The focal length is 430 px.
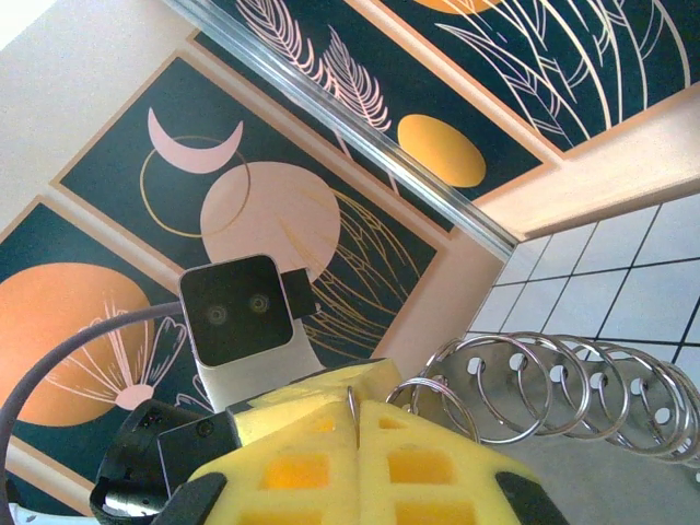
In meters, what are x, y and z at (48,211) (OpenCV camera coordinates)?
(-0.494, -0.091, 0.702)

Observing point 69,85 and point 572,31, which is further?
point 69,85

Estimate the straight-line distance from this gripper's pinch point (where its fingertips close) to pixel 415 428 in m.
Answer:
0.020

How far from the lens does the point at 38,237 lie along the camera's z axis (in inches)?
27.30

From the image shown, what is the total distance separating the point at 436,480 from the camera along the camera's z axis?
72 mm

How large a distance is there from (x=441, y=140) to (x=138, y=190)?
0.527 m

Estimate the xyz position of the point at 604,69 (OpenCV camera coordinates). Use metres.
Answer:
(0.274, -0.213, 0.460)

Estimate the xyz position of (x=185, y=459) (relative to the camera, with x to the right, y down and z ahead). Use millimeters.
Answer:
(-61, 71, 158)

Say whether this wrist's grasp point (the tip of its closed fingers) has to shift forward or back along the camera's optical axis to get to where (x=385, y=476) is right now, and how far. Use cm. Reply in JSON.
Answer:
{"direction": "back", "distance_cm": 3.0}

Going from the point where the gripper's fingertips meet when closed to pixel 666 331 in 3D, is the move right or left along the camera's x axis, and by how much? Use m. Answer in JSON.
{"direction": "right", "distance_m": 0.303}

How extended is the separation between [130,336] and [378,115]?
0.571 m

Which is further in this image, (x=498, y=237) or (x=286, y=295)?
(x=498, y=237)

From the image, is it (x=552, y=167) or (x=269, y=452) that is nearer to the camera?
(x=269, y=452)

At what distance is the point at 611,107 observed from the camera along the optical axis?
1.619ft

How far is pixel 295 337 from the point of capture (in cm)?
19.2

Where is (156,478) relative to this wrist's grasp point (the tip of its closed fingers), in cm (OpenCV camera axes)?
(-9.7, 7.0, 11.9)

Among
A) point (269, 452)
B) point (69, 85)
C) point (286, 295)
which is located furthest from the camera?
point (69, 85)

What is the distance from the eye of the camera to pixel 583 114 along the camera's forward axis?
523mm

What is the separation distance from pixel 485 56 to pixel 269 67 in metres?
0.427

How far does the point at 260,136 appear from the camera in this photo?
0.802 metres

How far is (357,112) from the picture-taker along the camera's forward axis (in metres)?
0.809

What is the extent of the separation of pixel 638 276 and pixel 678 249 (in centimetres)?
4.8

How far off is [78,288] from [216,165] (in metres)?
0.307

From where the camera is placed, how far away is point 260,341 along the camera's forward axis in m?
0.187

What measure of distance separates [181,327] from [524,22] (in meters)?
0.658

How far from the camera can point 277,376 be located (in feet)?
0.615

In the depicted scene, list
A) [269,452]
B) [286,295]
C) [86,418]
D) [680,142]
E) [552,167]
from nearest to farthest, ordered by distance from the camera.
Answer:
[269,452]
[286,295]
[680,142]
[552,167]
[86,418]
